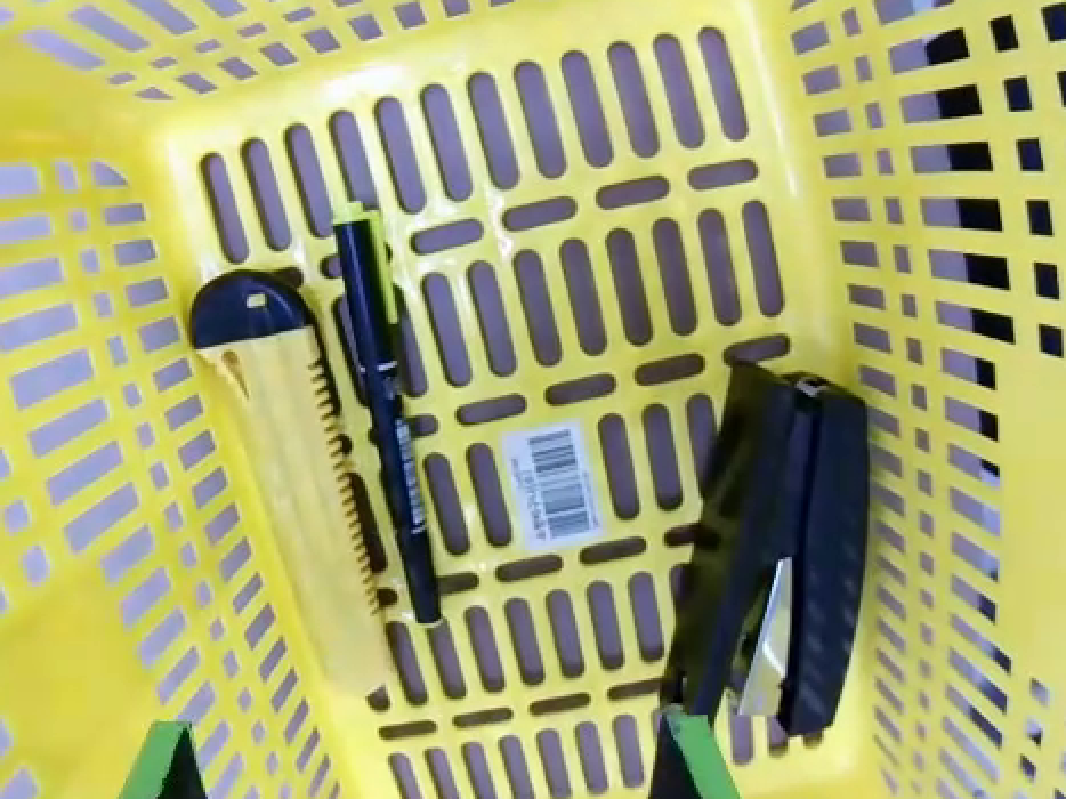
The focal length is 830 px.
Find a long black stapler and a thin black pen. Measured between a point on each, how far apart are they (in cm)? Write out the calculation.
Long black stapler: at (784, 549), depth ≈ 22.0 cm
Thin black pen: at (389, 423), depth ≈ 24.3 cm
Gap across the image ≈ 11.9 cm
Depth gap = 24.3 - 22.0 = 2.3 cm
Straight-line distance = sqrt(gap across the image^2 + depth gap^2) = sqrt(11.9^2 + 2.3^2) = 12.1 cm
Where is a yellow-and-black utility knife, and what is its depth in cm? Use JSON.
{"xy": [295, 494], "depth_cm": 24.5}
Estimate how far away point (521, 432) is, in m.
0.25
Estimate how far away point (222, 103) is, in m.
0.22
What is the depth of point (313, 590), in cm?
25.9
